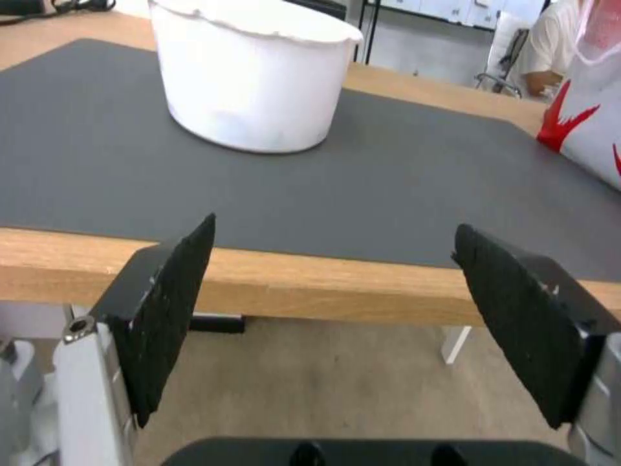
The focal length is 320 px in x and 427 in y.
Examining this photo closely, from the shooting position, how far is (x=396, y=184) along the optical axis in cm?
33.9

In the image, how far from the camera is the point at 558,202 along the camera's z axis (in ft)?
1.277

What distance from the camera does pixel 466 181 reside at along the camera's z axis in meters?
0.383

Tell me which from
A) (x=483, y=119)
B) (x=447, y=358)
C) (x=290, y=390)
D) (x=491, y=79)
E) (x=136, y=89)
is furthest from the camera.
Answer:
(x=491, y=79)

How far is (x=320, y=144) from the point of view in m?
0.374

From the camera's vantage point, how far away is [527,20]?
6.813ft

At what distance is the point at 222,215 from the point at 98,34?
469mm

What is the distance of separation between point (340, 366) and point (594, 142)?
88.8 centimetres

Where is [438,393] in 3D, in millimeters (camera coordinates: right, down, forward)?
(473, 438, 1158)

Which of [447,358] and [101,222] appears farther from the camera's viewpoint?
[447,358]

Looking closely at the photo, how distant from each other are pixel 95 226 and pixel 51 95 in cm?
20.1

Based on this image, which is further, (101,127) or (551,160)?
(551,160)

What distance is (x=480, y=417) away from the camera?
44.18 inches

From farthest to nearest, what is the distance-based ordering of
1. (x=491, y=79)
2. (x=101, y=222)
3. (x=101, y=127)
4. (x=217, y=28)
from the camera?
1. (x=491, y=79)
2. (x=101, y=127)
3. (x=217, y=28)
4. (x=101, y=222)

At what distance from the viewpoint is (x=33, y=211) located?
0.682ft

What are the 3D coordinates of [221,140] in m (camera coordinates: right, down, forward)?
(-0.088, -0.070, 0.312)

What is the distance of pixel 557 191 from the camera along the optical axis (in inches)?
16.39

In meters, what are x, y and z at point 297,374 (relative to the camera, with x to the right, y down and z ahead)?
(-0.044, 0.366, 1.103)

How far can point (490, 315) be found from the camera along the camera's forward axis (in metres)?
0.109

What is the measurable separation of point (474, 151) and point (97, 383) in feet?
1.658

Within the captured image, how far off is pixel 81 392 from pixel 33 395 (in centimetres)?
2.1

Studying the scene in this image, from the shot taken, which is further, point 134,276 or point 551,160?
point 551,160

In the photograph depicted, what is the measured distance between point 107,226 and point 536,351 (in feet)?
0.785
